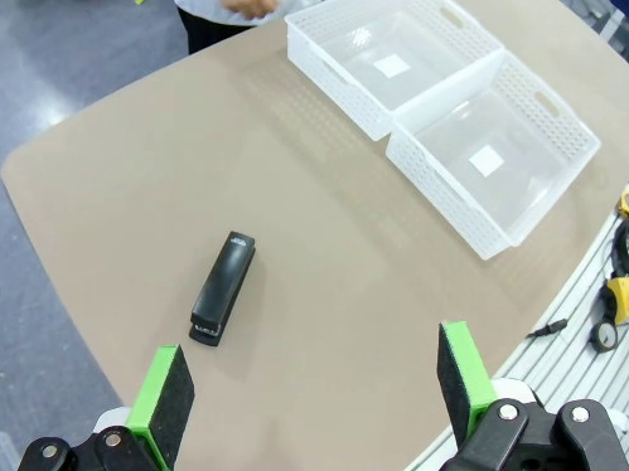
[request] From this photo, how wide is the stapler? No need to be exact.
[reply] 3 cm
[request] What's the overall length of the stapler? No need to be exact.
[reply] 12 cm
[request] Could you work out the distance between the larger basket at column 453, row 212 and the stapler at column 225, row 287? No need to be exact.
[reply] 29 cm
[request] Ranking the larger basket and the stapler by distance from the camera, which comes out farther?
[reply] the larger basket
